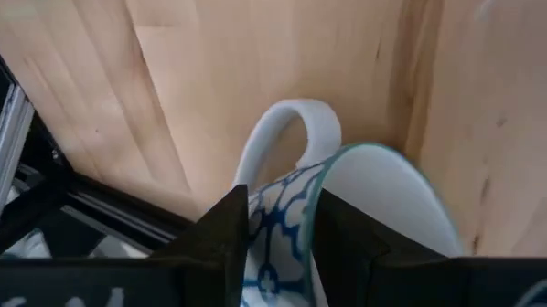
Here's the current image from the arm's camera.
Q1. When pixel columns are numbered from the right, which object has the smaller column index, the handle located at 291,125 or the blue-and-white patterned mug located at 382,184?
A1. the blue-and-white patterned mug

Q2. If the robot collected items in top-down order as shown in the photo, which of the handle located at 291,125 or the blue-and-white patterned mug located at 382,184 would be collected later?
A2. the blue-and-white patterned mug

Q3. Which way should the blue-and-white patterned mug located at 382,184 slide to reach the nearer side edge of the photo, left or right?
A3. right

